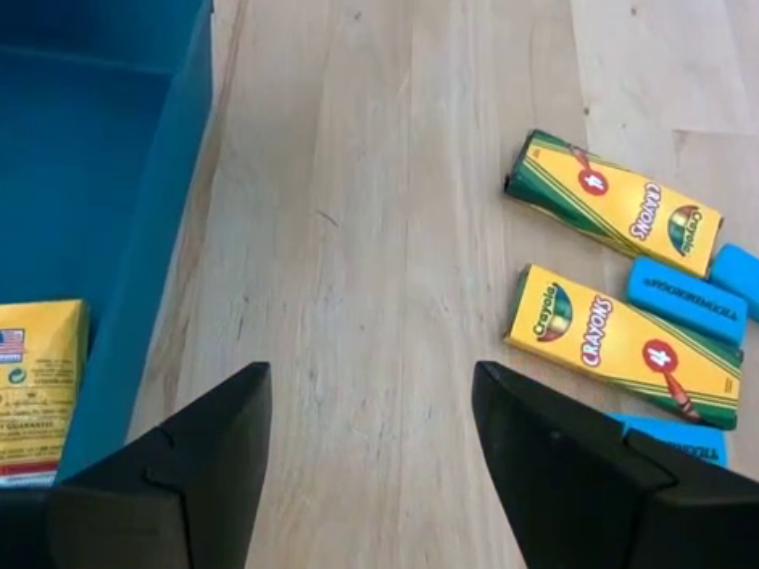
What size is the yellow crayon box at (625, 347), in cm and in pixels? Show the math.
Actual size ≈ 9.8 cm
Edge pixels: (515, 301), (739, 396)
Size in the image = √((739 - 515)² + (396 - 301)²) = 243 px
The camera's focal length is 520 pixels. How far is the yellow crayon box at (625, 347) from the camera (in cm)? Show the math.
Depth = focal length · actual size / size in the image = 520 · 9.8 / 243 = 21.0 cm
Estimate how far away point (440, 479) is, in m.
0.21
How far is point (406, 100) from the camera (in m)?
0.27
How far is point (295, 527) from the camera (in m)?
0.20
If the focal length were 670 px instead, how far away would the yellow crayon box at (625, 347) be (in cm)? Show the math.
Depth = focal length · actual size / size in the image = 670 · 9.8 / 243 = 27.0 cm
